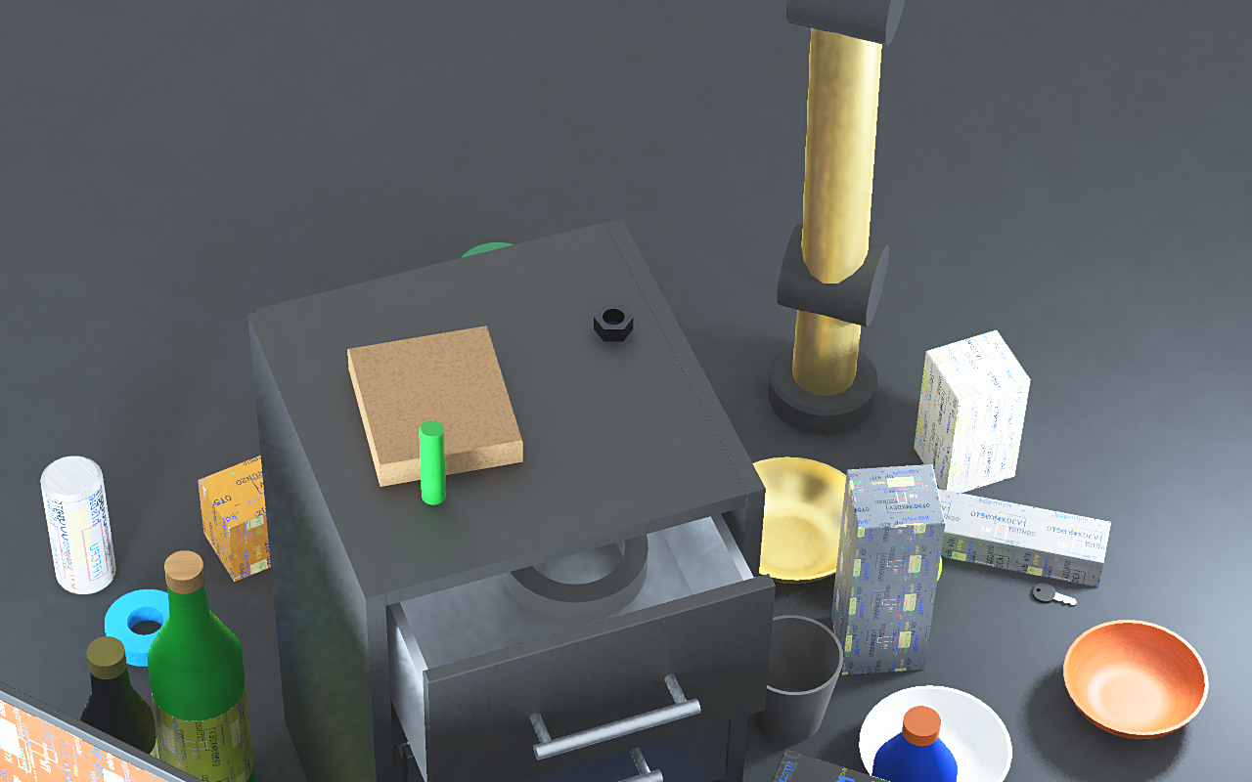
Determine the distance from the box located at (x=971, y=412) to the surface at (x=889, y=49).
approximately 62 cm

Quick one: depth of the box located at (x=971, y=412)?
approximately 296 cm

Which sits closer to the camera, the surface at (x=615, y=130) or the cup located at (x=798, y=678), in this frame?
the cup located at (x=798, y=678)

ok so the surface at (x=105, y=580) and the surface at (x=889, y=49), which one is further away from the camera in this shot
the surface at (x=889, y=49)

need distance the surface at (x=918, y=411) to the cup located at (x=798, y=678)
approximately 31 cm

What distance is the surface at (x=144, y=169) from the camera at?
approximately 331 cm

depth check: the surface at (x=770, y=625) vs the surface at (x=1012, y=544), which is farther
the surface at (x=1012, y=544)

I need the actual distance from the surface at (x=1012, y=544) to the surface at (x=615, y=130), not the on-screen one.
approximately 67 cm

